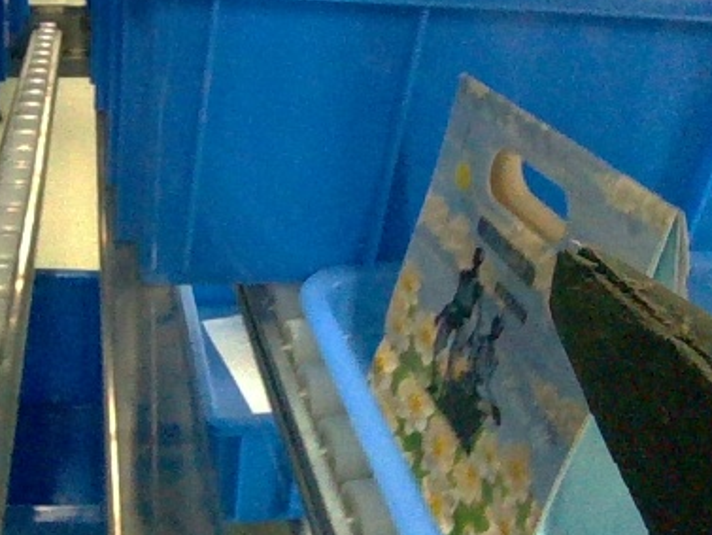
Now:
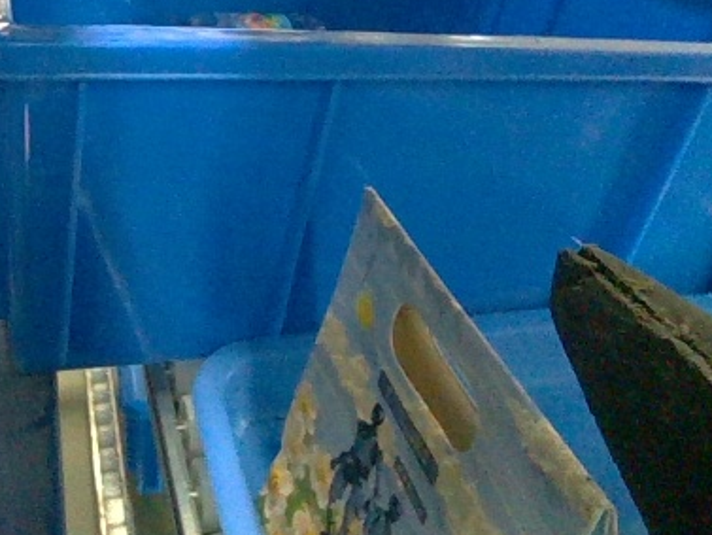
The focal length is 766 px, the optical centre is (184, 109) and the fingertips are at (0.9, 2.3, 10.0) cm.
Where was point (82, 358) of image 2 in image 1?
[201, 272]
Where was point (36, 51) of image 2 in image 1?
out of view
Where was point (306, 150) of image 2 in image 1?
[400, 75]
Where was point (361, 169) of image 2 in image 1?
[448, 97]
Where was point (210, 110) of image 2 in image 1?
[318, 31]
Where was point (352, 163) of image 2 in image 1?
[440, 91]
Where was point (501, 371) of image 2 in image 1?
[585, 157]
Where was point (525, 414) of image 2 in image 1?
[608, 179]
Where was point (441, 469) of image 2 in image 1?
[538, 268]
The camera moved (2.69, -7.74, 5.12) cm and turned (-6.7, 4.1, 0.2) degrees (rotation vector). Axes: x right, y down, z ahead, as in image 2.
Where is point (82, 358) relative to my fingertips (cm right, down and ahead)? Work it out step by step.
Match in image 1: (201, 272)
Lens distortion: small
Without the rotation = (201, 272) rotated by (6.7, -4.1, -0.2) degrees = (147, 180)
Parallax in y = 180 - 358 = -178 px
Pixels from centre = 180 - 109 = 71 px
Depth = (focal length * move down - pixels from centre * move ahead) / parallax = (766 * (-7.74) - 71 * 5.12) / (-178) = (-5928.84 - 363.52) / (-178) = -6292.36 / (-178) = 35.4 cm
Right of the camera = (x - centre x) * depth / focal length = (82 - 184) * 35.4 / 766 = -4.7 cm
Down from the camera = (y - centre y) * depth / focal length = (358 - 109) * 35.4 / 766 = 11.5 cm
From the fingertips = (right, down, depth) - fingertips = (-4.7, 11.5, 35.4) - (0.9, 2.3, 10.0) = (-5.6, 9.2, 25.4) cm
Between the fingers? no
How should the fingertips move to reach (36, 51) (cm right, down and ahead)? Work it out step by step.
Match in image 1: out of view, so can't triangulate
Estimated depth ~ 26.3 cm
Right of the camera = (x - centre x) * depth / focal length = (36 - 184) * 26.3 / 766 = -5.1 cm
Down from the camera = (y - centre y) * depth / focal length = (51 - 109) * 26.3 / 766 = -2.0 cm
From the fingertips = (right, down, depth) - fingertips = (-5.1, -2.0, 26.3) - (0.9, 2.3, 10.0) = (-6.0, -4.3, 16.3) cm
Between the fingers? no
